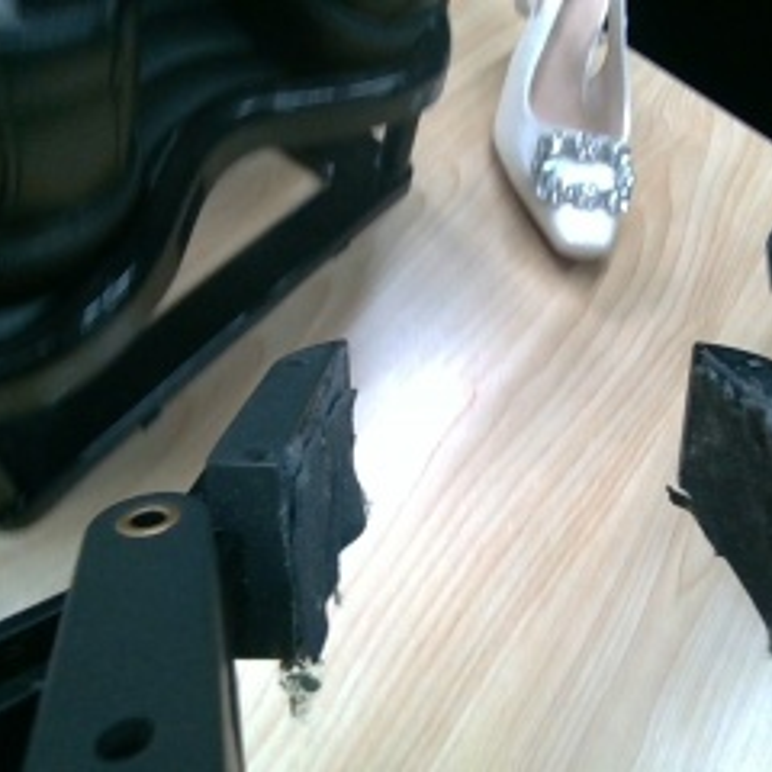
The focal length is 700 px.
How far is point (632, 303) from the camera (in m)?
0.394
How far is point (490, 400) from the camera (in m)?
0.339
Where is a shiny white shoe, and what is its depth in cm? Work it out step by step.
Pixel: (570, 136)
Opposite edges: (493, 130), (628, 130)
Apparent size = 628 - 493 = 135 px
Actual size ≈ 7.9 cm
Depth = focal length × actual size / apparent size = 700 × 7.9 / 135 = 41.0 cm
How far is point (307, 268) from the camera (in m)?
0.341
